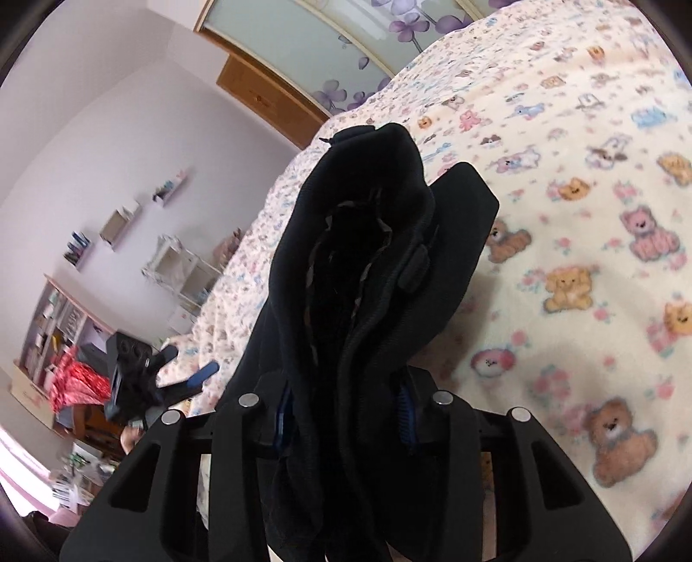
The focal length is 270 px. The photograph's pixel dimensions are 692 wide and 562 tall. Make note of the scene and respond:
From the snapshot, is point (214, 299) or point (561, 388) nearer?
point (561, 388)

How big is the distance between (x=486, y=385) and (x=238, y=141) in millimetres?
3346

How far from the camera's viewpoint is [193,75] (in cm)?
226.2

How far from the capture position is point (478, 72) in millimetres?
339

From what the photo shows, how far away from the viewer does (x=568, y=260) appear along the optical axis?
10.7 cm

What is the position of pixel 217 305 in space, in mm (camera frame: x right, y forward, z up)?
(-374, 710, -67)

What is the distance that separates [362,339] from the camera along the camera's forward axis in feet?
0.30

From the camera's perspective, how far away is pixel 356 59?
5.053ft

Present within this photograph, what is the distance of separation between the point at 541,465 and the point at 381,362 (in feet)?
0.21

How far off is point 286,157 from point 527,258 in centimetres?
348.2

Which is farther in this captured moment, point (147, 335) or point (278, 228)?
point (147, 335)

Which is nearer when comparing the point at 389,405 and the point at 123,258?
the point at 389,405

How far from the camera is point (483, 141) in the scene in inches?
8.79

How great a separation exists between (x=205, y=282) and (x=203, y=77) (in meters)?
2.76

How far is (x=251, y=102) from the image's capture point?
2.64m

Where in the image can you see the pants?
[366, 241]

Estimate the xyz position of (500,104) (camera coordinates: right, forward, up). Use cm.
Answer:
(18.1, 22.5, 20.9)

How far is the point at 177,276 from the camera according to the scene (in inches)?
73.86
